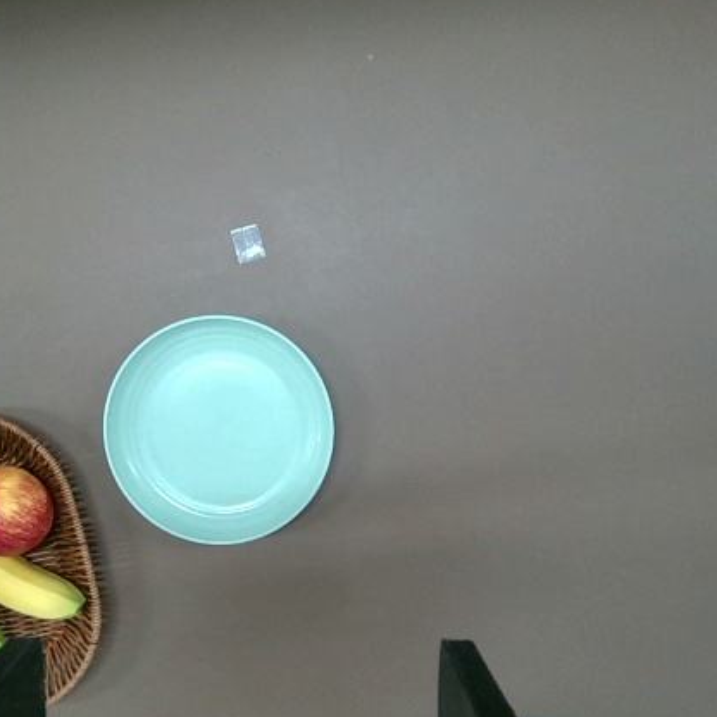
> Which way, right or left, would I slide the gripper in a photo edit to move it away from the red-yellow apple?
right
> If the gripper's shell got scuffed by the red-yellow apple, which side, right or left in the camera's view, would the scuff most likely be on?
left
